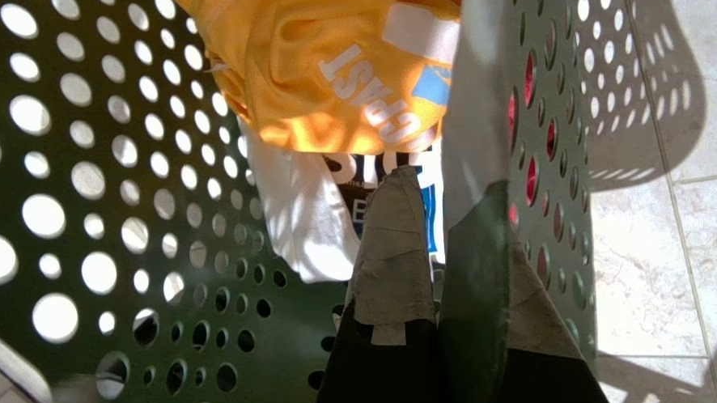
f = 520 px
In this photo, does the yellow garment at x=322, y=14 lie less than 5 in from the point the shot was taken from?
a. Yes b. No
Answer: b. No
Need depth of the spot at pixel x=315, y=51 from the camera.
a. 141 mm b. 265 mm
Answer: b. 265 mm
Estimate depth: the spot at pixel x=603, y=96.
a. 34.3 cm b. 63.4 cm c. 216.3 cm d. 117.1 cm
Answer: a. 34.3 cm
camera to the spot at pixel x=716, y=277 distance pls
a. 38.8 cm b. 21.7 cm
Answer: a. 38.8 cm
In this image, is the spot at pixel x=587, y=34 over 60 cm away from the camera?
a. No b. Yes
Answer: a. No
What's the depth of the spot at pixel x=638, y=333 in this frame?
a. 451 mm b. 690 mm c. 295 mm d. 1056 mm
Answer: a. 451 mm
